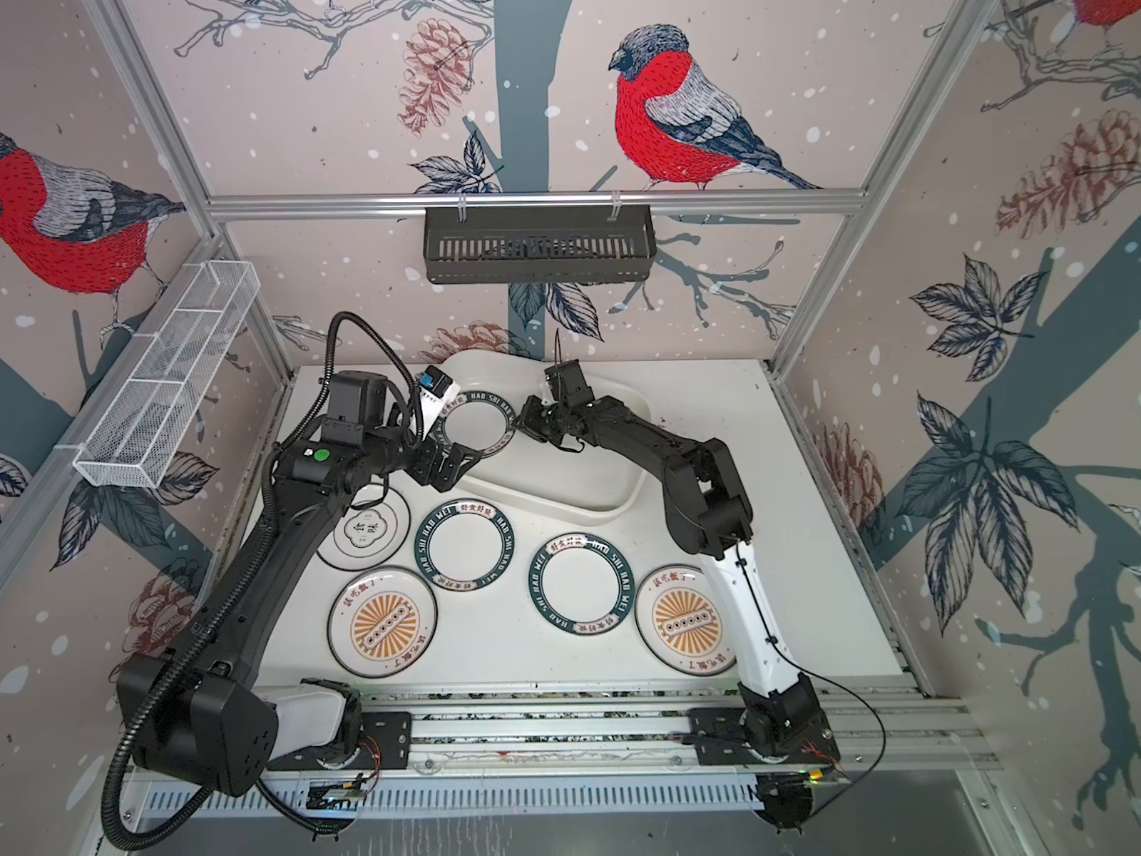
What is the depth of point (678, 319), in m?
1.184
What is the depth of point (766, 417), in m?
1.147
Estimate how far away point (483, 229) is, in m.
0.947
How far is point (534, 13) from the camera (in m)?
0.763
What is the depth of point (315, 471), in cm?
52.8
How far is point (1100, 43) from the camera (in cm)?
56.6
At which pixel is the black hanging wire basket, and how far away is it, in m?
(519, 242), 1.082 m
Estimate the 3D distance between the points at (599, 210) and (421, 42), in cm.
39.0
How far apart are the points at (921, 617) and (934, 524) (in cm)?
16.7
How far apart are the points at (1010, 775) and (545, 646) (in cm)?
66.3
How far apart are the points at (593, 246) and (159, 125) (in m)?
0.784
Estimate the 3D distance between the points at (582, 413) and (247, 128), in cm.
72.6
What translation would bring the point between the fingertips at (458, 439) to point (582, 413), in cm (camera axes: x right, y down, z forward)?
19.6, -3.9, 6.4
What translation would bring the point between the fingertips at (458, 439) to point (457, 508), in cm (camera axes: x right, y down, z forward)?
-2.0, 14.1, 21.0
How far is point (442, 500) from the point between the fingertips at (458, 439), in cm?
26.9
